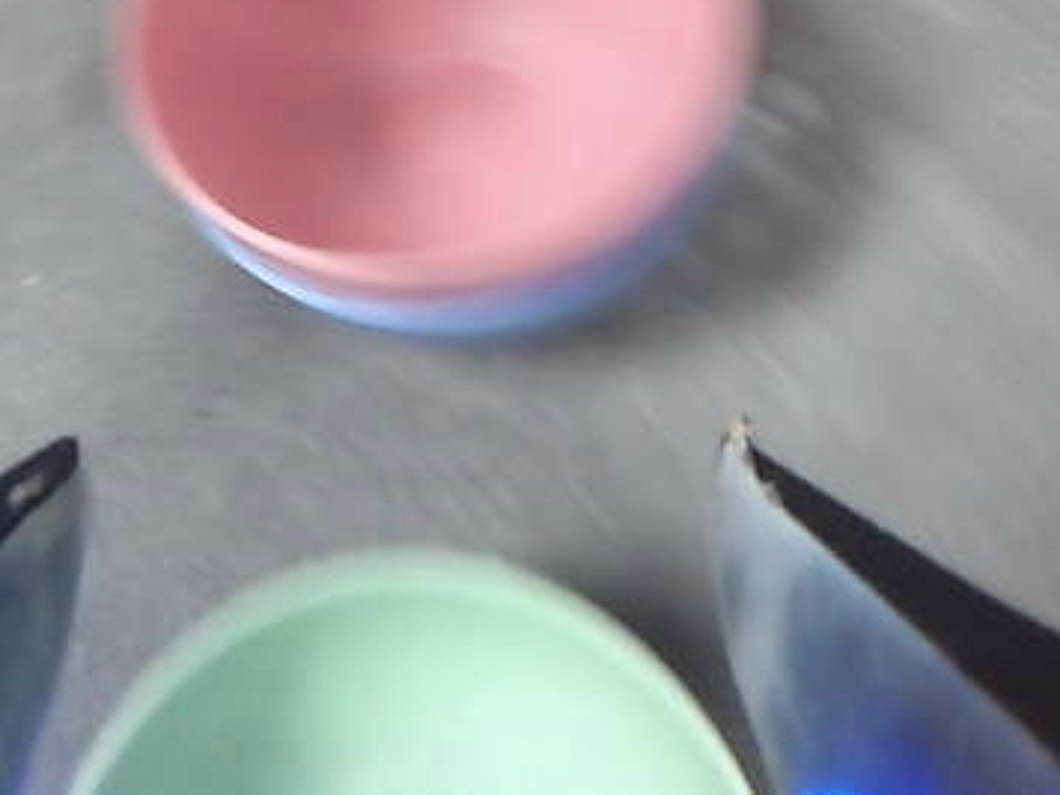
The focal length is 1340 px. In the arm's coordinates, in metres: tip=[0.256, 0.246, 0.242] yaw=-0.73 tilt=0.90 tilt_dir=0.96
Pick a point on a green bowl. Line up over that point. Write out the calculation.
Green bowl: at (367, 692)
Where the gripper would land: (522, 767)
Gap right in the picture ≈ -0.036 m
Gap up in the picture ≈ 0.015 m
Picture right, in the arm's axes = (cos(yaw), sin(yaw)) = (cos(-0.73), sin(-0.73)) = (0.745, -0.667)
Picture up, in the arm's axes = (-sin(yaw), cos(yaw)) = (0.667, 0.745)
Move = gap right × picture right + gap up × picture up = -0.036 × (0.745, -0.667) + 0.015 × (0.667, 0.745) = (-0.017, 0.035) m
Target = tip + move = (0.256, 0.246) + (-0.017, 0.035) = (0.239, 0.281) m
Distance to move = √((-0.017)² + 0.035²) = 0.039 m
Lined up already (within 0.02 m)? 0.039 ≥ 0.02, so no
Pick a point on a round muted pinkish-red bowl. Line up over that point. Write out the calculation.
Round muted pinkish-red bowl: at (442, 25)
Where the gripper would land: (522, 767)
Gap right in the picture ≈ -0.016 m
Gap up in the picture ≈ 0.201 m
Picture right, in the arm's axes = (cos(yaw), sin(yaw)) = (cos(-0.73), sin(-0.73)) = (0.745, -0.667)
Picture up, in the arm's axes = (-sin(yaw), cos(yaw)) = (0.667, 0.745)
Move = gap right × picture right + gap up × picture up = -0.016 × (0.745, -0.667) + 0.201 × (0.667, 0.745) = (0.122, 0.160) m
Target = tip + move = (0.256, 0.246) + (0.122, 0.160) = (0.378, 0.406) m
Distance to move = √(0.122² + 0.160²) = 0.201 m
Lined up already (within 0.02 m)? 0.201 ≥ 0.02, so no
